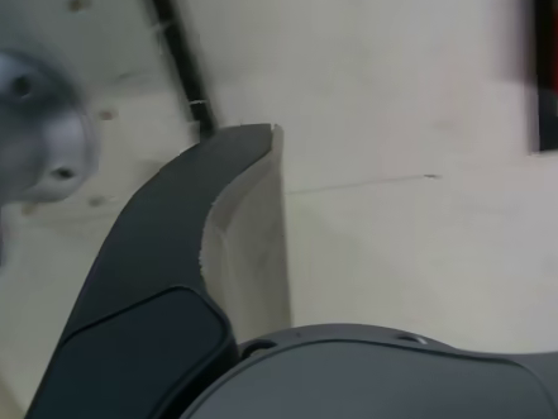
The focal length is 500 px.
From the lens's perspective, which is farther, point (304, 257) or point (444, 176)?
point (304, 257)

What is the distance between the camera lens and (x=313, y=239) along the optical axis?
328mm

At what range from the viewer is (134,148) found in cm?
31.9

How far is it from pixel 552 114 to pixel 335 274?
0.536ft

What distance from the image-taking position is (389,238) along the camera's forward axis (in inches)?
12.44

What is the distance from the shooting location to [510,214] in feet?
0.95

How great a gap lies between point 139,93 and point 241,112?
64mm

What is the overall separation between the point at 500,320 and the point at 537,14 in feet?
0.64

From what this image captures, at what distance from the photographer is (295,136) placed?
29.2 cm

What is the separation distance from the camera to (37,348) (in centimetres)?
45.1

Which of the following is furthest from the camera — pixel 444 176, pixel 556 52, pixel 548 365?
pixel 444 176

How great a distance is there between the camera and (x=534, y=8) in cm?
23.1

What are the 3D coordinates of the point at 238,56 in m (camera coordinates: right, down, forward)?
(-0.023, -0.086, 0.273)

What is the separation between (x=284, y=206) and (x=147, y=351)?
0.835ft

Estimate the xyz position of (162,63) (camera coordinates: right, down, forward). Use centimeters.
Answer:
(-6.8, -8.5, 28.5)

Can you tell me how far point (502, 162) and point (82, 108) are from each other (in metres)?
0.26

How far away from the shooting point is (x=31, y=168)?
0.30 metres

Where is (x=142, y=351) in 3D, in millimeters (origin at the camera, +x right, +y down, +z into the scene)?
(-18, 19, 67)

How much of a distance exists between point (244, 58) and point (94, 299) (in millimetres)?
221

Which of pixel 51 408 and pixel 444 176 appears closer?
pixel 51 408

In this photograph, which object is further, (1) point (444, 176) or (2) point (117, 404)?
(1) point (444, 176)

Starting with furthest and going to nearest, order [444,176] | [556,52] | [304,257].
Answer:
[304,257] → [444,176] → [556,52]

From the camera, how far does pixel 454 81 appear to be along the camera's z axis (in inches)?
10.12
